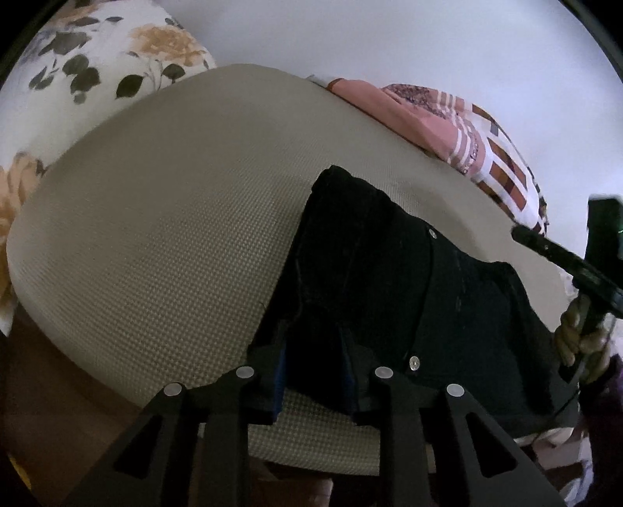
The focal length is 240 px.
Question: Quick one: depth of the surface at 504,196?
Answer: approx. 16 inches

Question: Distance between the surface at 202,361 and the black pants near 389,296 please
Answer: approx. 5 inches

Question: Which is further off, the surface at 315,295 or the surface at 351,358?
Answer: the surface at 315,295

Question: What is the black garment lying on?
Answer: A beige textured padded surface

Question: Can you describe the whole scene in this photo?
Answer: A black garment with buttons lies on a beige, textured padded surface, with the dark jaws of a gripper reaching in from the bottom. A pink, white and brown patterned cloth lies at the far edge, and a white floral fabric is at the upper left. On the right, a hand holds another black device.

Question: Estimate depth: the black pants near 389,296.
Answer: approx. 6 inches

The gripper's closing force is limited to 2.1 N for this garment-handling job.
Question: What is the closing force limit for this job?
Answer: 2.1 N

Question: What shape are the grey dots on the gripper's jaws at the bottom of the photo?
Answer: Round, like small discs

